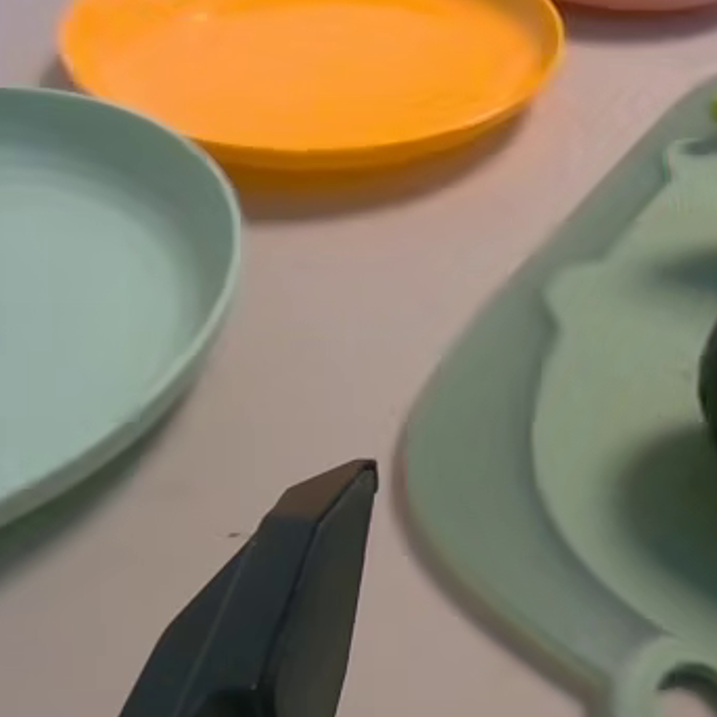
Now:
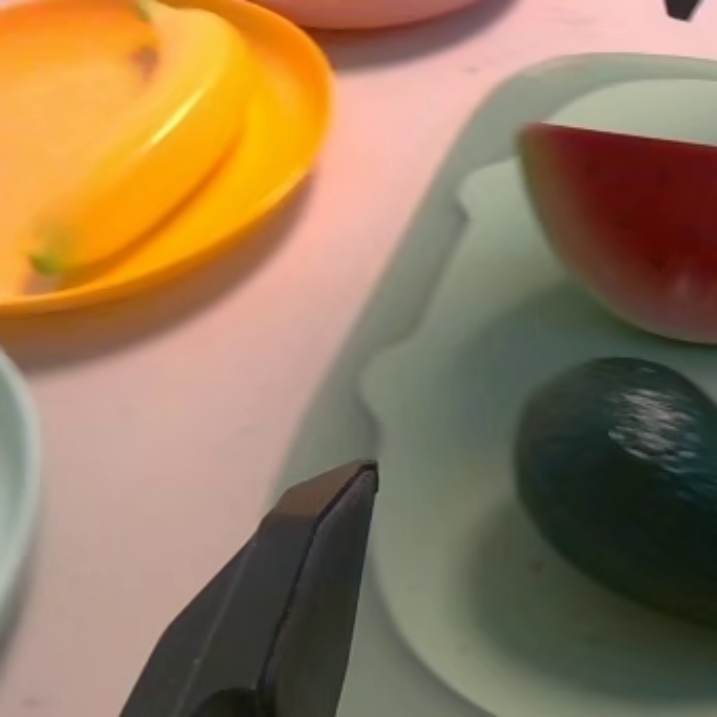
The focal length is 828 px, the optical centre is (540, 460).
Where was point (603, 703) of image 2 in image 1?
out of view
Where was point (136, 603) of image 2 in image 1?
[295, 428]
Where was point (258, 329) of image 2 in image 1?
[454, 227]
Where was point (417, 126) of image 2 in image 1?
[634, 93]
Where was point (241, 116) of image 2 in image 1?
[474, 50]
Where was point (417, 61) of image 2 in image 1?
[642, 42]
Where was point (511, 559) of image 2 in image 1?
[669, 471]
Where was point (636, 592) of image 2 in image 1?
out of view
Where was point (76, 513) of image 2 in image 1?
[254, 341]
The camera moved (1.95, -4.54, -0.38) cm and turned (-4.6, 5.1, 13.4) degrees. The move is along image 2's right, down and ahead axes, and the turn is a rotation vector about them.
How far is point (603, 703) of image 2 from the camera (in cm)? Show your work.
Same point in image 1: out of view, so can't triangulate
Depth by eye ≈ 19.4 cm
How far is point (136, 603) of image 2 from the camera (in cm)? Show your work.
Same point in image 1: (295, 428)
Lens distortion: small
With the camera's turn undone = (295, 428) rotated by (4.6, -5.1, -13.4) degrees = (203, 428)
Shift in y = 428 - 603 = -175 px
Pixels from centre = 428 - 460 = -32 px
Depth = (focal length × move down - pixels from centre × move ahead) / shift = (828 × (-4.54) - (-32) × (-0.38)) / (-175) = (-3759.12 - 12.16) / (-175) = -3771.28 / (-175) = 21.6 cm
